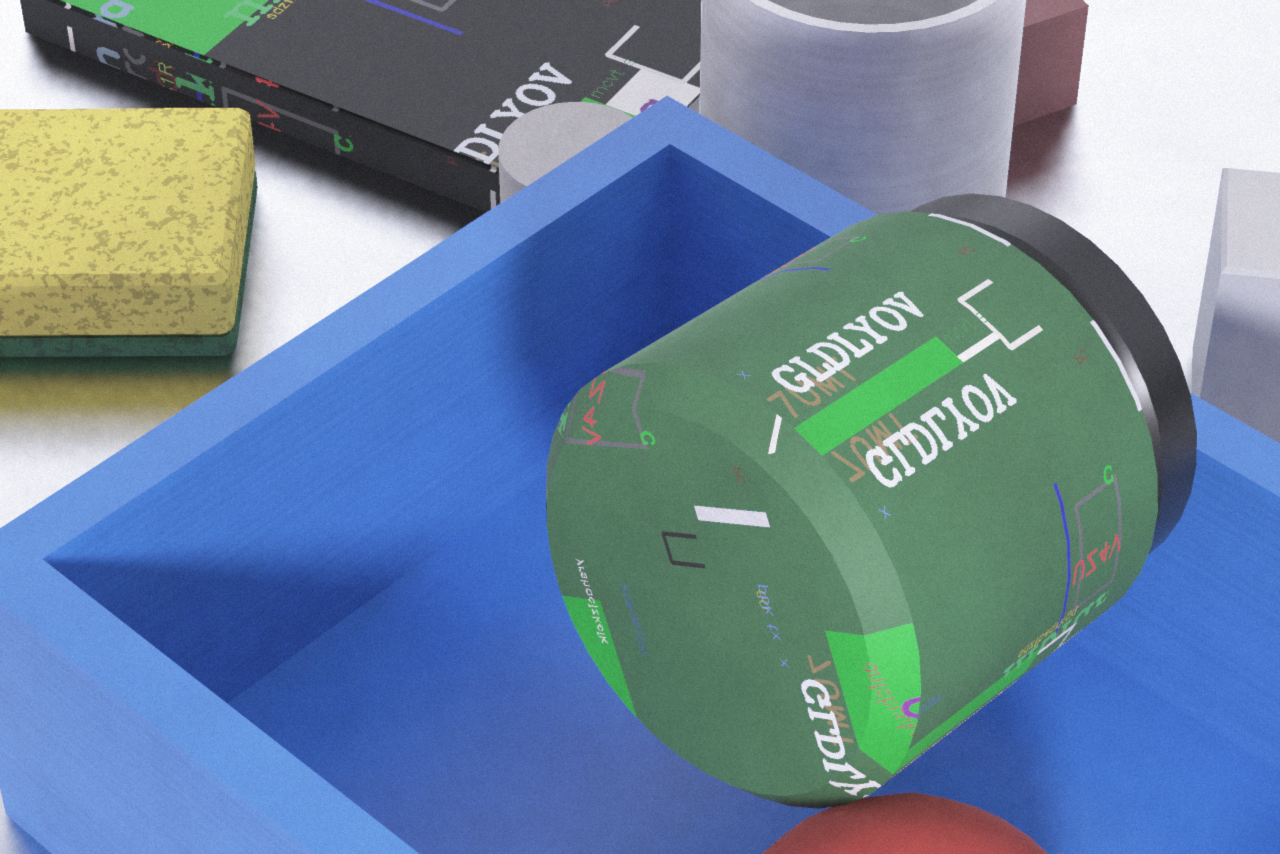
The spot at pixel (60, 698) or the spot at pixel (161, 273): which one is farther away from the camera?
the spot at pixel (161, 273)
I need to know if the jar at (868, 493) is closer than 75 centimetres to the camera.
yes
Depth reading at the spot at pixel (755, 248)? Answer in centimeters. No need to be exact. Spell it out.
sixty-seven centimetres
